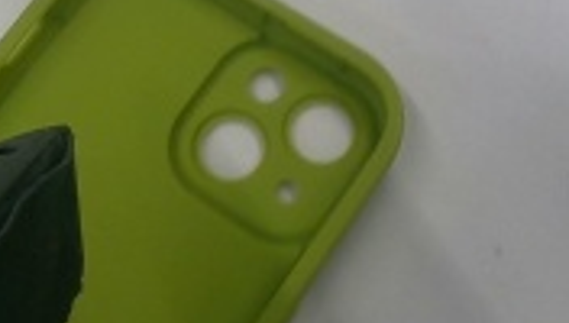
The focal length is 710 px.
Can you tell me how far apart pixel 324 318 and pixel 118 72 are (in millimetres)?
66

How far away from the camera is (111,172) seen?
0.144 meters

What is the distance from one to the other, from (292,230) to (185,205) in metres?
0.022

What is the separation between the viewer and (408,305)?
13.8 cm

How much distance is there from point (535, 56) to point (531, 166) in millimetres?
24

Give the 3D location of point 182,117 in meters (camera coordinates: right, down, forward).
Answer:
(-0.021, -0.009, 0.146)

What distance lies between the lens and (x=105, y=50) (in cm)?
15.0

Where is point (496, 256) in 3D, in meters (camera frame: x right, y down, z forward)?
(0.041, 0.018, 0.139)

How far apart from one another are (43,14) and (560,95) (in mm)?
111

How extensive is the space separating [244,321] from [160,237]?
2.3 cm

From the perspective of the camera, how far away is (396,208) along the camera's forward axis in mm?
142

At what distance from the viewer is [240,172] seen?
0.144m

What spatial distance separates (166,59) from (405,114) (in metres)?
0.052

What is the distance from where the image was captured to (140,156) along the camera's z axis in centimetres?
14.5

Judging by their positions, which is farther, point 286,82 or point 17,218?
point 286,82

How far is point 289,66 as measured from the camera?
148 mm

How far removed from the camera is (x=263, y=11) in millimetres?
146

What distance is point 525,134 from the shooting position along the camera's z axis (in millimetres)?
144

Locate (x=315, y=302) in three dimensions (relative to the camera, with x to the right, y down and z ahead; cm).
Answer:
(0.6, 2.7, 13.8)

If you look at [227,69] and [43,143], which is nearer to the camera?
[43,143]
